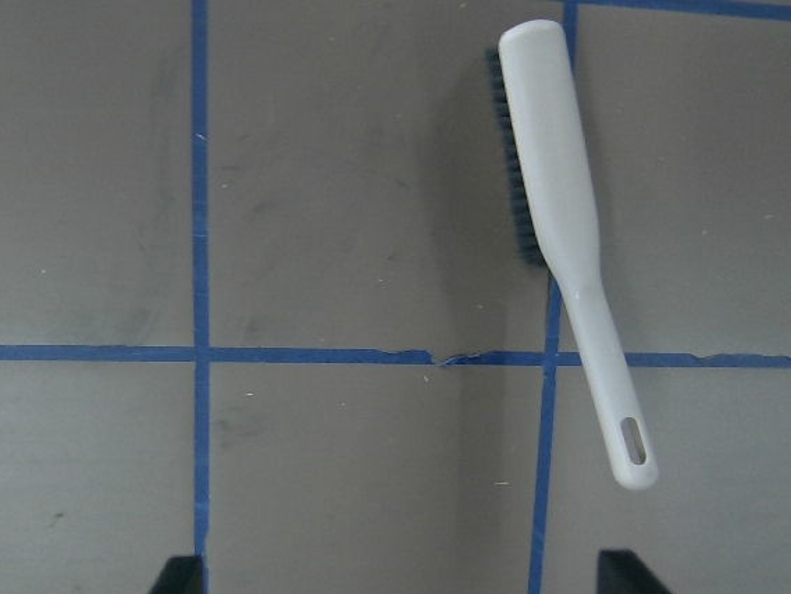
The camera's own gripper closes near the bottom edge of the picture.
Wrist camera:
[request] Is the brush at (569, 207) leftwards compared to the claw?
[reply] no
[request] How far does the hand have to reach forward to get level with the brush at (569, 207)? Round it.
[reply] 0.23 m
